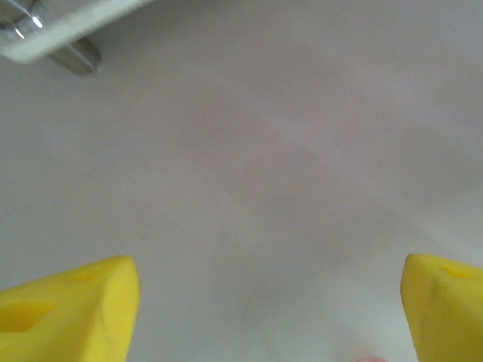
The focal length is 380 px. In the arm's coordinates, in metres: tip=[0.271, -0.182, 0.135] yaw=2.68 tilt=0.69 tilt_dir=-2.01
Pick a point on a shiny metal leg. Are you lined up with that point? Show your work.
Shiny metal leg: pixel (9, 1)
Spot straight below the gripper: (273, 248)
Offset right in the picture ≈ -0.113 m
Offset up in the picture ≈ 0.108 m
Picture right, in the arm's axes = (cos(yaw), sin(yaw)) = (cos(2.68), sin(2.68)) = (-0.895, 0.445)
Picture up, in the arm's axes = (-sin(yaw), cos(yaw)) = (-0.445, -0.895)
Move = offset right × picture right + offset up × picture up = -0.113 × (-0.895, 0.445) + 0.108 × (-0.445, -0.895) = (0.053, -0.147) m
Goal = tip + move = (0.271, -0.182) + (0.053, -0.147) = (0.324, -0.329) m
Distance to move = √(0.053² + (-0.147)²) = 0.156 m
Lined up (within 0.02 m)? 0.156 ≥ 0.02, so no
